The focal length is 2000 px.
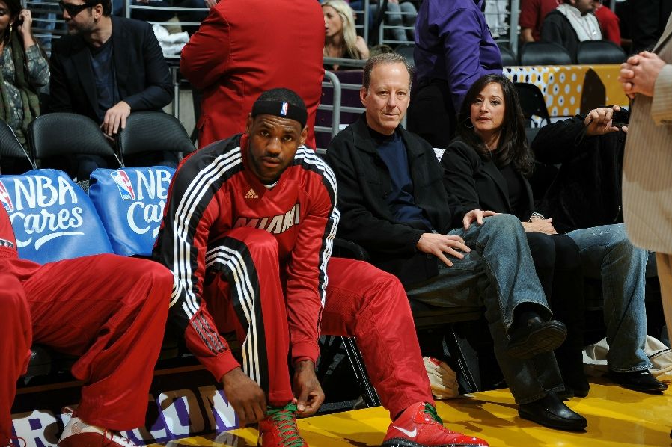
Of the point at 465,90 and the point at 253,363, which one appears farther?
the point at 465,90

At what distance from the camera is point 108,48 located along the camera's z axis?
34.5 feet

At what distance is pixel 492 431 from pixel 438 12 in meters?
3.44

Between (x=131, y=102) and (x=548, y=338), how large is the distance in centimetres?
348

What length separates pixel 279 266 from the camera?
7.58 meters

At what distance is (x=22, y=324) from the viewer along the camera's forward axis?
6.26 meters

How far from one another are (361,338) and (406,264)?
41.1 inches

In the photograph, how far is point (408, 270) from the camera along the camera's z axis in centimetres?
841

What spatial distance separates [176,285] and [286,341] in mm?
453

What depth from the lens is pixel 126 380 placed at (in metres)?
6.41

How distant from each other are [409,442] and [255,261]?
32.8 inches

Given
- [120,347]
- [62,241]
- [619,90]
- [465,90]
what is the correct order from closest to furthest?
[120,347]
[62,241]
[465,90]
[619,90]

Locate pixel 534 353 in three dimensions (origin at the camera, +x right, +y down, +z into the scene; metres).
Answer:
(0.78, 0.51, 7.86)

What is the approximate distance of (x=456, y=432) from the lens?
7.10 m

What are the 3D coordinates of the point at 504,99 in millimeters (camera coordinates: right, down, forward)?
(801, -590, 9523)

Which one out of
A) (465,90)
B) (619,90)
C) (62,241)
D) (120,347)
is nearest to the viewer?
(120,347)

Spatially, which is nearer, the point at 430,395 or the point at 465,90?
the point at 430,395

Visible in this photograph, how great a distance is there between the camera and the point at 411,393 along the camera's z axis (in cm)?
706

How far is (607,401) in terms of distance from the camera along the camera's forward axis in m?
8.77

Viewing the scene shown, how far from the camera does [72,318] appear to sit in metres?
6.66

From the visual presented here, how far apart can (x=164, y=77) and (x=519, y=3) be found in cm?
956

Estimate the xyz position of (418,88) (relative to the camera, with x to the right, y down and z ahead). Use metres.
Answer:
(0.47, -0.76, 11.27)
